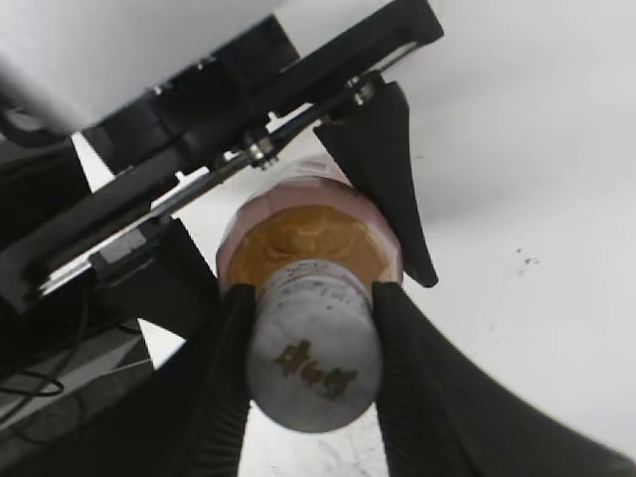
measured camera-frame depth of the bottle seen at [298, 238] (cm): 13.2
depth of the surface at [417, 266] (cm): 16.7
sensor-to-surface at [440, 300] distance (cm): 32.6
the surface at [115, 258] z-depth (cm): 14.6
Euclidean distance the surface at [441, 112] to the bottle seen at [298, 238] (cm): 20.6
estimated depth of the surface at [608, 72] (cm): 30.4
